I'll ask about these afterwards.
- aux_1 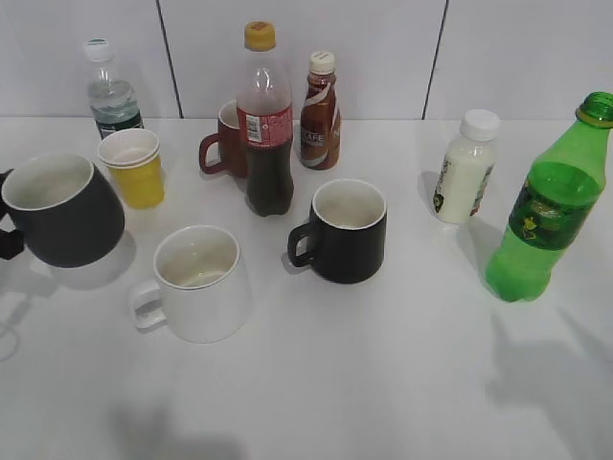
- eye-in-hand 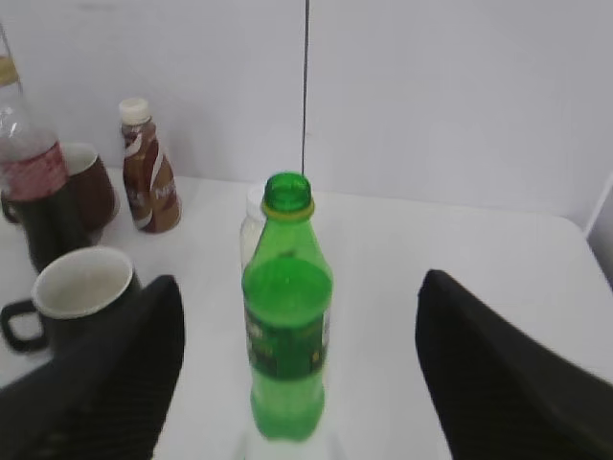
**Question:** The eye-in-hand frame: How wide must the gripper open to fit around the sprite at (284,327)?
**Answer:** About 5.4 cm.

